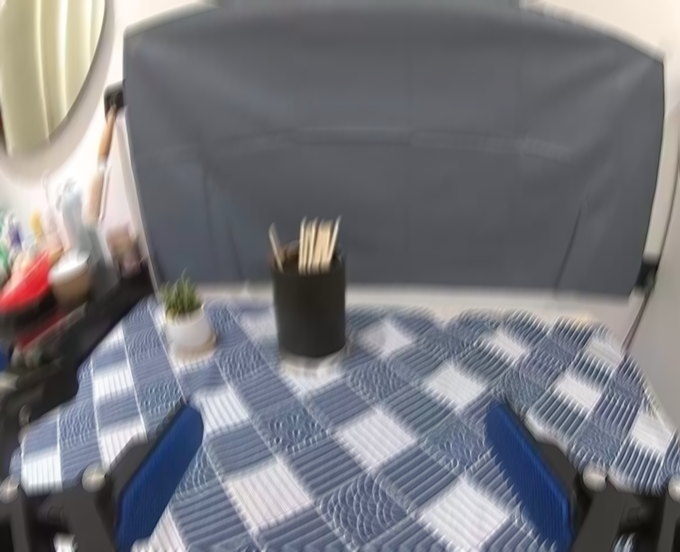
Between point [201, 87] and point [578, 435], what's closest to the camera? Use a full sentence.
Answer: Between point [201, 87] and point [578, 435], the lens is nearest to point [578, 435].
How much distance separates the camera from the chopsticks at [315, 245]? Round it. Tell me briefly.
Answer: The chopsticks at [315, 245] are at a depth of 53 centimeters.
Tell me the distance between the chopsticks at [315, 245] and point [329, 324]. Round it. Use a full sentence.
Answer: Measured in 3D, the distance from the chopsticks at [315, 245] to point [329, 324] is 12 centimeters.
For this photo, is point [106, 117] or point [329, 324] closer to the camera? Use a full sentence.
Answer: The nearer to the camera, of point [106, 117] and point [329, 324], is point [329, 324].
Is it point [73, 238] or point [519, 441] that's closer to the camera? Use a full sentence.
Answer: In this photo, of point [73, 238] and point [519, 441], the one closer to the camera is point [519, 441].
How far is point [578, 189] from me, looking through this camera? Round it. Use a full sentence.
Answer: From the viewpoint of this photo, point [578, 189] is 58 centimeters away.
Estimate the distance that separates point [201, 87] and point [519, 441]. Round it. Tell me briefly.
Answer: The straight-line distance between point [201, 87] and point [519, 441] is 72 centimeters.
